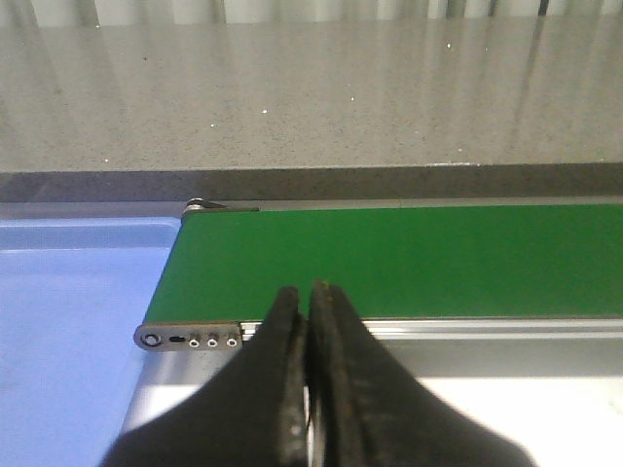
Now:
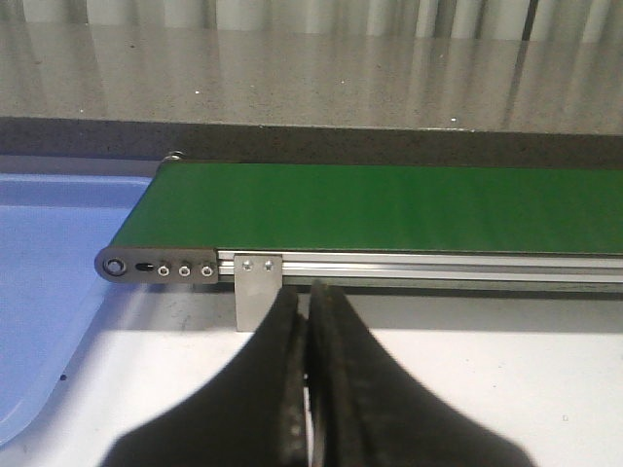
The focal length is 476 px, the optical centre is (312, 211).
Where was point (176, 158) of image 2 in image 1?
[197, 207]
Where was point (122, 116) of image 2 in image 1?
[144, 165]
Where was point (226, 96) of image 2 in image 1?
[240, 129]
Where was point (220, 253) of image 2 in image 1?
[243, 325]
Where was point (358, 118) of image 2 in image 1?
[367, 152]
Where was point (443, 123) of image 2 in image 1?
[450, 155]
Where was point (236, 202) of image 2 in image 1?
[255, 262]
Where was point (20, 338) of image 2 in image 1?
[76, 398]
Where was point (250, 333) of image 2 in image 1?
hidden
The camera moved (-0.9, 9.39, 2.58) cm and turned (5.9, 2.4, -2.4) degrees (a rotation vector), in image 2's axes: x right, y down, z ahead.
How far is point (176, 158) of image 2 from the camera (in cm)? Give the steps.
In image 1: (197, 207)
Lens distortion: small
Corrected for the turn = (197, 207) rotated by (-5.9, -2.4, 2.4) degrees = (174, 251)
Disparity in y = 251 - 158 = 93 px
Pixels from centre = 251 - 211 = 40 px
Depth = (focal length · move down - pixels from centre · move ahead) / disparity = (476 · 9.39 - 40 · 2.58) / 93 = (4469.64 - 103.2) / 93 = 4366.44 / 93 = 47.0 cm
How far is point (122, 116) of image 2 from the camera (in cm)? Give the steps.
In image 1: (144, 165)
Lens distortion: small
Corrected for the turn = (144, 165) rotated by (-5.9, -2.4, 2.4) degrees = (123, 206)
Disparity in y = 206 - 116 = 90 px
Pixels from centre = 206 - 211 = -5 px
Depth = (focal length · move down - pixels from centre · move ahead) / disparity = (476 · 9.39 - (-5) · 2.58) / 90 = (4469.64 - (-12.9)) / 90 = 4482.54 / 90 = 49.8 cm
